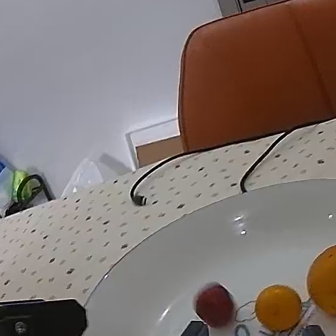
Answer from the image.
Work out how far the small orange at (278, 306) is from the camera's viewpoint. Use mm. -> 220
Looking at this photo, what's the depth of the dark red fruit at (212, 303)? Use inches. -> 10
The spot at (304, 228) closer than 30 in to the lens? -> Yes
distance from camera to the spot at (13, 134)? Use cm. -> 206
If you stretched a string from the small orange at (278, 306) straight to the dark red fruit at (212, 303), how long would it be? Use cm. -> 4
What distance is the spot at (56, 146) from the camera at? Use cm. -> 203
